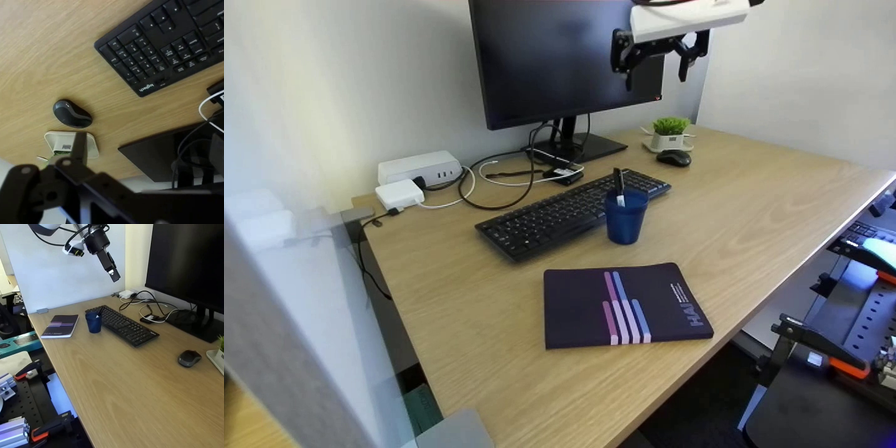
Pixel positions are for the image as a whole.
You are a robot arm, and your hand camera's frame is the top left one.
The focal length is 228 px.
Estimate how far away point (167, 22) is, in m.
0.334
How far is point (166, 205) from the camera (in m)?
0.082
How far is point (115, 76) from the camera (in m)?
0.453
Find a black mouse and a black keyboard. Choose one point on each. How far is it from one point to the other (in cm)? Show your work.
Black mouse: pixel (72, 113), depth ≈ 51.6 cm
Black keyboard: pixel (182, 34), depth ≈ 34.6 cm
Gap across the image ≈ 22.8 cm
Depth gap = 51.6 - 34.6 = 17.0 cm
Total distance = sqrt(gap across the image^2 + depth gap^2) = sqrt(22.8^2 + 17.0^2) = 28.4 cm
